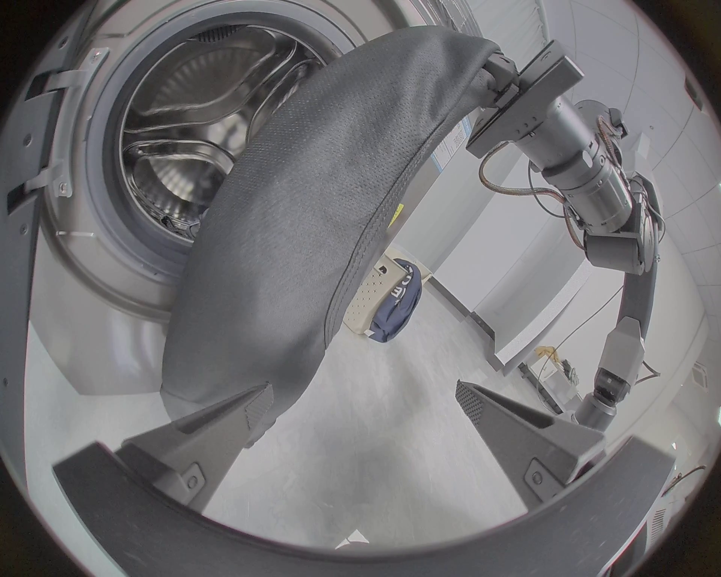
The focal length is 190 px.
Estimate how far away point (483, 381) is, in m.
1.161
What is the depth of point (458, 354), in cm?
126.4
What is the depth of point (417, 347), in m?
1.018
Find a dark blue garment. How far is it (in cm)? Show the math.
Location: (394, 313)
Endpoints: (384, 342), (412, 264)
Apparent size = √((412 − 384)² + (342 − 264)²) = 83 px
Physical size ≈ 30.5 cm
Depth = focal length × physical size / apparent size = 190 × 30.5 / 83 = 69.8 cm
